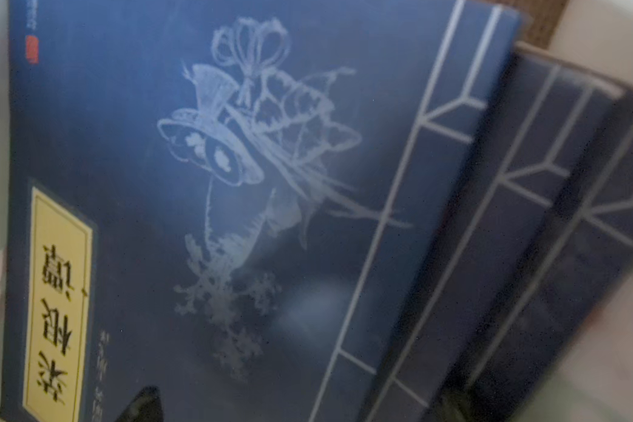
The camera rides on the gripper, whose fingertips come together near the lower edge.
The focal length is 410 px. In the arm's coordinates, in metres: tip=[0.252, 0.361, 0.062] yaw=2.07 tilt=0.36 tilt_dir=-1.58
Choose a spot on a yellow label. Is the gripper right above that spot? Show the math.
Yellow label: at (59, 319)
Spot straight below the gripper: (309, 384)
Offset right in the image ≈ -0.099 m
Offset up in the image ≈ -0.012 m, after correcting for the viewing angle (in raw pixels, the point is above the landing spot)
Image right, in the arm's axes = (cos(yaw), sin(yaw)) = (cos(2.07), sin(2.07)) = (-0.479, 0.878)
Image up, in the arm's axes = (-sin(yaw), cos(yaw)) = (-0.878, -0.479)
Move = offset right × image right + offset up × image up = -0.099 × (-0.479, 0.878) + (-0.012) × (-0.878, -0.479) = (0.058, -0.081) m
Goal = tip + move = (0.252, 0.361) + (0.058, -0.081) = (0.310, 0.280) m
Length of the move = √(0.058² + (-0.081)²) = 0.100 m
Lined up (within 0.02 m)? 0.100 ≥ 0.02, so no
